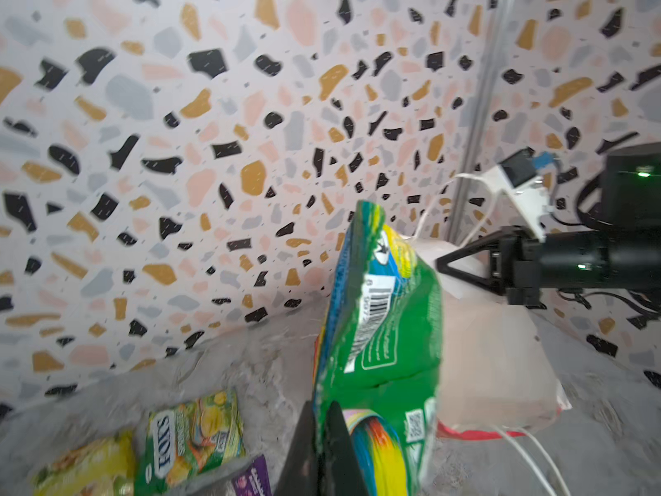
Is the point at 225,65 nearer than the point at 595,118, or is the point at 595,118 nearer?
the point at 225,65

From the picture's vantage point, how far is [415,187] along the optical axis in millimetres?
825

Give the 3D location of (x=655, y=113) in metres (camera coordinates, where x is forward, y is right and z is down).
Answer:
(0.509, 0.572, -0.223)

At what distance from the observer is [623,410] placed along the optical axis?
1.643 ft

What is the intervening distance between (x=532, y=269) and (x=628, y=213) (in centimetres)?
8.2

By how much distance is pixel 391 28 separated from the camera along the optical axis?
1.928 feet

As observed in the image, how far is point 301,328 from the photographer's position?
67.5cm

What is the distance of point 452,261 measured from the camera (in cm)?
34.1

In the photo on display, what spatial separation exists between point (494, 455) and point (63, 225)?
2.487 ft

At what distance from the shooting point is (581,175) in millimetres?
610

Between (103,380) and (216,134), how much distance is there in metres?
0.51

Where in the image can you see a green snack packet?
(389, 334)

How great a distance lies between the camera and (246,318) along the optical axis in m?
0.68

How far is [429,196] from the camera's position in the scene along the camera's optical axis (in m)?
0.88

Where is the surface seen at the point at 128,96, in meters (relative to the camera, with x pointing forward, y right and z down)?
(0.408, -0.296, -0.207)

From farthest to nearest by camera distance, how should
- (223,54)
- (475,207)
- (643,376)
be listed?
(475,207) → (643,376) → (223,54)

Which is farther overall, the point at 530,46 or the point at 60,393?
the point at 530,46
